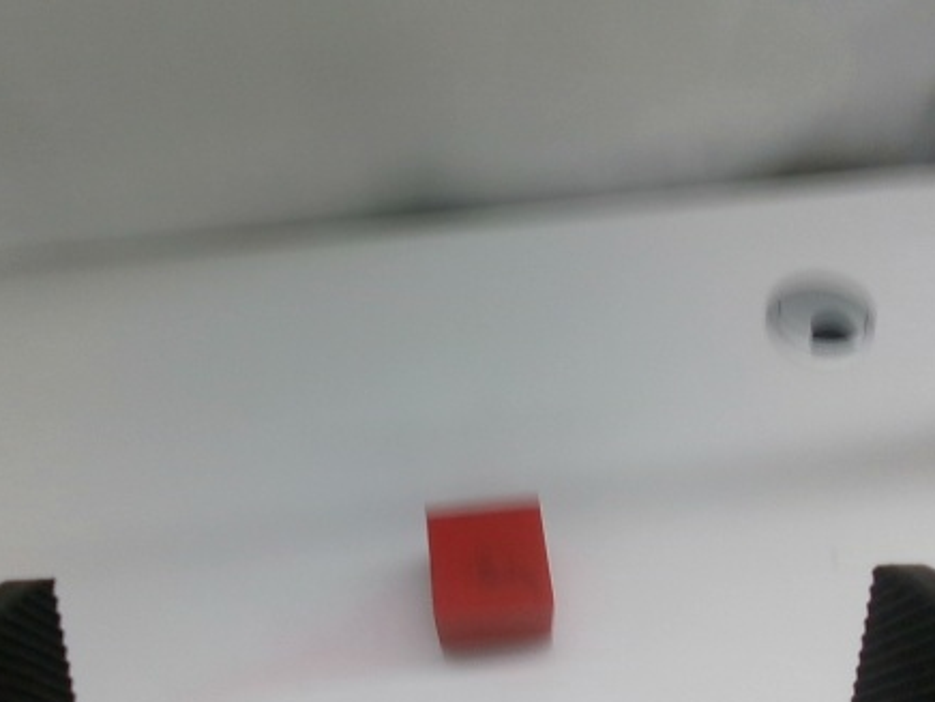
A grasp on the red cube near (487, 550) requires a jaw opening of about 4.9 centimetres.
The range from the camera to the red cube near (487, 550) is 40.6 centimetres.
